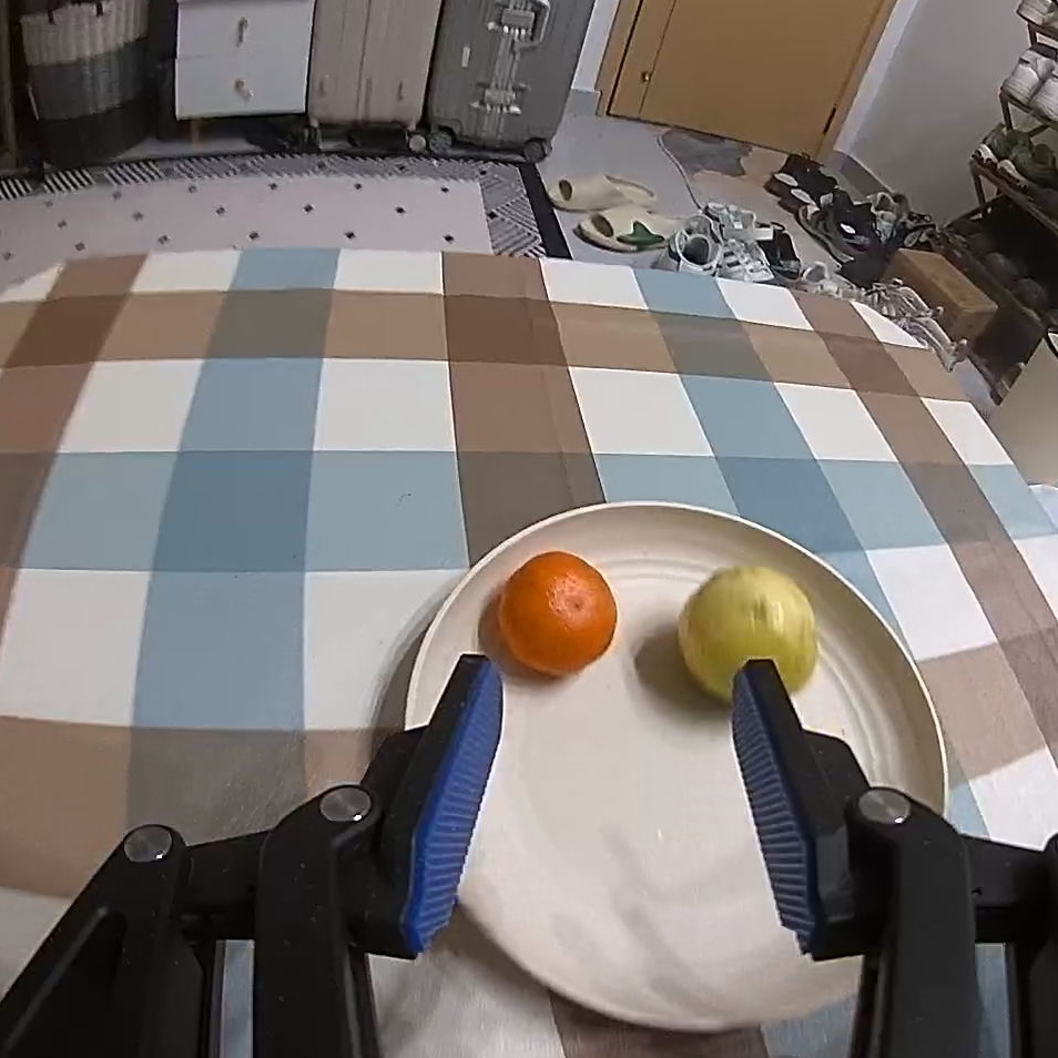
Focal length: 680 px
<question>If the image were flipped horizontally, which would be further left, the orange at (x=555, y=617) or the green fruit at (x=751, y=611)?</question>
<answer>the green fruit</answer>
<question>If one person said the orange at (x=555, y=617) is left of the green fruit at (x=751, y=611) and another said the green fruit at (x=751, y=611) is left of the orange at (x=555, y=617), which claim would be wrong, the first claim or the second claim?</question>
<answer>the second claim</answer>
